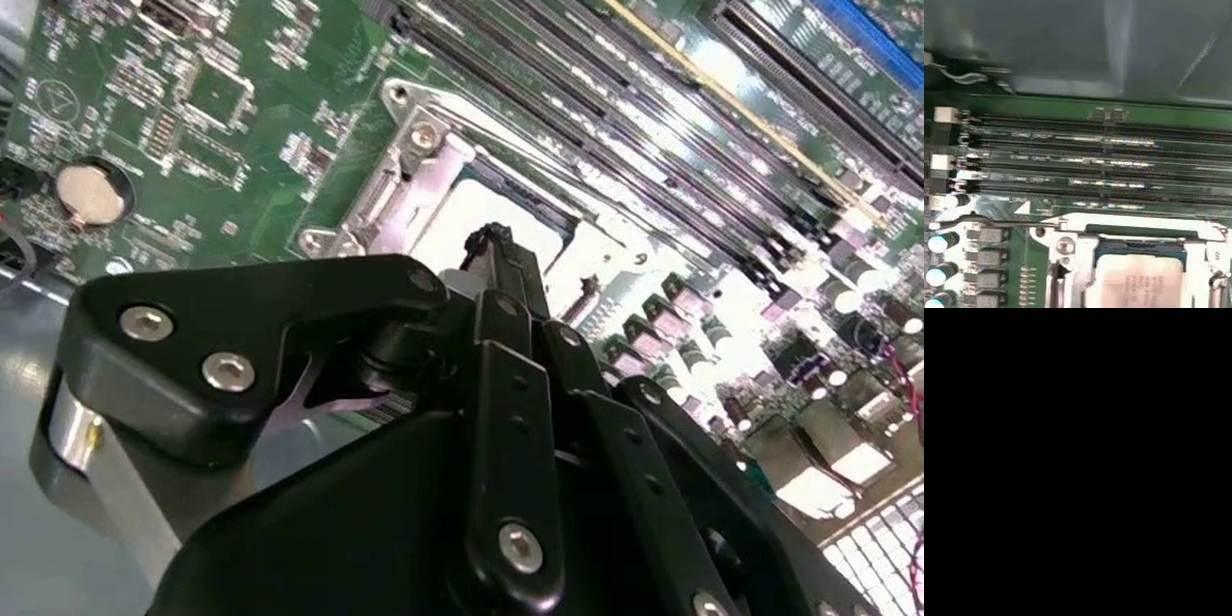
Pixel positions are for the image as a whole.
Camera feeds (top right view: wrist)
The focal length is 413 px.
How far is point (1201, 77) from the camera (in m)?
0.15
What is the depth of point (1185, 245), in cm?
18.9
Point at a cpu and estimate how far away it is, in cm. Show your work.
Pixel: (1135, 286)
Edges: (1085, 301), (1180, 301)
Span in the image = 1180 - 1085 = 95 px
Actual span ≈ 4.4 cm
Depth = focal length × actual span / span in the image = 413 × 4.4 / 95 = 19.1 cm
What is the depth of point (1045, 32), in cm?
11.8
